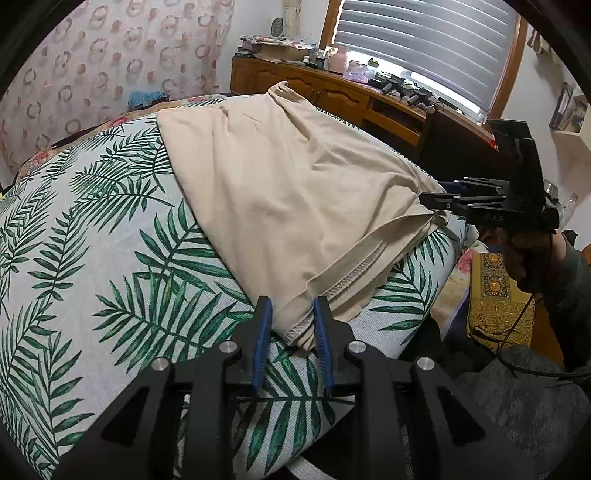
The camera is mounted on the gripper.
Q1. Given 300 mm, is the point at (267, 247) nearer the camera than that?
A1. yes

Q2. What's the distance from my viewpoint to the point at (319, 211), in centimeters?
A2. Estimated at 17 cm.

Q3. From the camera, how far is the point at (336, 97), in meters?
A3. It's about 1.19 m away.

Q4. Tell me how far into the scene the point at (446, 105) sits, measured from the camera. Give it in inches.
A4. Its depth is about 40 in.

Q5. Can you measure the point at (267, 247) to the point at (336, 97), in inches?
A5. Approximately 56 in.

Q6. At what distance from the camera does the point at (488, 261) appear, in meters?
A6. I'd estimate 0.47 m.

